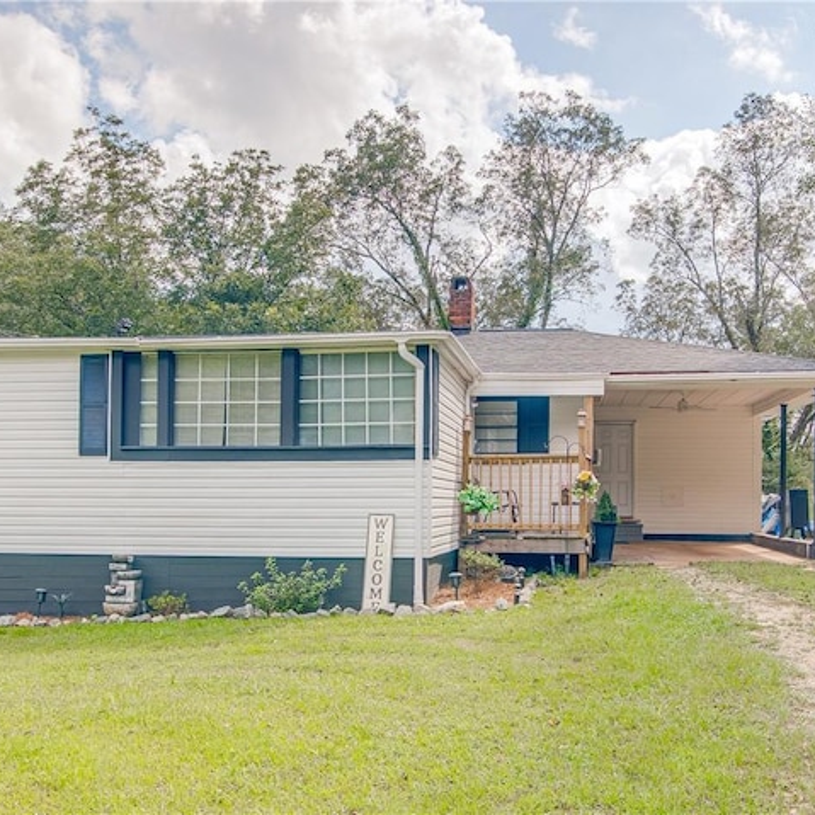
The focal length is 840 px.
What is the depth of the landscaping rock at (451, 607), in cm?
826.6
